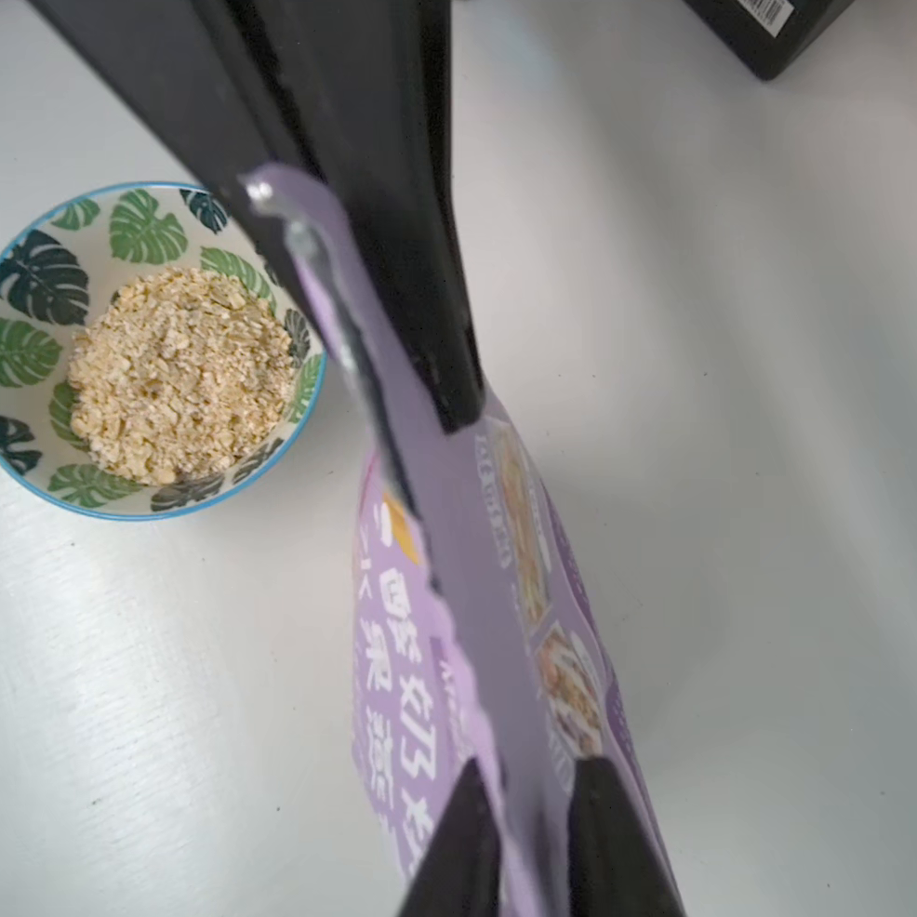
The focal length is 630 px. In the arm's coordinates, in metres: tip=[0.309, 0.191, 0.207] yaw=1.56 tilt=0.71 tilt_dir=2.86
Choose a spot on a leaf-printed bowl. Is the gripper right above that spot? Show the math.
Leaf-printed bowl: at (120, 233)
Spot straight below the gripper: (541, 788)
Error right in the image: about -0.137 m
Error up in the image: about 0.152 m
Image right, in the arm's axes = (cos(yaw), sin(yaw)) = (cos(1.56), sin(1.56)) = (0.011, 1.000)
Image up, in the arm's axes = (-sin(yaw), cos(yaw)) = (-1.000, 0.011)
Move = error right * image right + error up * image up = -0.137 * (0.011, 1.000) + 0.152 * (-1.000, 0.011) = (-0.154, -0.135) m
Goal = tip + move = (0.309, 0.191) + (-0.154, -0.135) = (0.155, 0.056) m
Distance to move = sqrt((-0.154)^2 + (-0.135)^2) = 0.205 m
Lined up (within 0.02 m)? 0.205 >= 0.02, so no
